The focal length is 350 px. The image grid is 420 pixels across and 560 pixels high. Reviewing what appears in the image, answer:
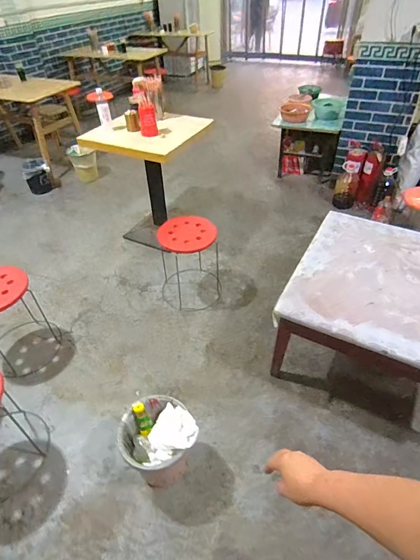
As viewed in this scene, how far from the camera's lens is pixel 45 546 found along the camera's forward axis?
44.97 inches

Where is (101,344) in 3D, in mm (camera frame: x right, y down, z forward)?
(-561, 333, 1788)

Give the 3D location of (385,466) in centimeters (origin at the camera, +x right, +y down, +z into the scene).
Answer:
(64.1, 67.8, 125.9)

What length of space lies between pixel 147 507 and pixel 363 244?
138.4 centimetres

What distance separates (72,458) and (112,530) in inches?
12.97

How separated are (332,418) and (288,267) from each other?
0.957m

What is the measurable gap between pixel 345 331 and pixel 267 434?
539mm

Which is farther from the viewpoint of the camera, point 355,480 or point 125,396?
point 125,396

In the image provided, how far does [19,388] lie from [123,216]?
148.8 cm

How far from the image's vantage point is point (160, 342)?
1.755m

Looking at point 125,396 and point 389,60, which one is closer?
point 125,396

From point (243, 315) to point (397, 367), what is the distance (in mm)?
768

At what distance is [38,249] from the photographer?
246.8cm

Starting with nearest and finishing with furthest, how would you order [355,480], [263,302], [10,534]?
[355,480]
[10,534]
[263,302]

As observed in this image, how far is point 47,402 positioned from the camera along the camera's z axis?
155.2cm

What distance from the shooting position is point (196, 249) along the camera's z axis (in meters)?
1.714

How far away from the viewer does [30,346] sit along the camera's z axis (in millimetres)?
1792

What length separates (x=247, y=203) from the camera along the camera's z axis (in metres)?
2.713

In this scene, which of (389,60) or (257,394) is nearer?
(257,394)

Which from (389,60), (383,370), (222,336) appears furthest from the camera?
(389,60)

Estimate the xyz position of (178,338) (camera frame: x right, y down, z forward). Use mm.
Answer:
(-161, 299, 1776)

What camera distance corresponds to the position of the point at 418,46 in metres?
2.149

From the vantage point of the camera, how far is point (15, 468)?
136.5 centimetres
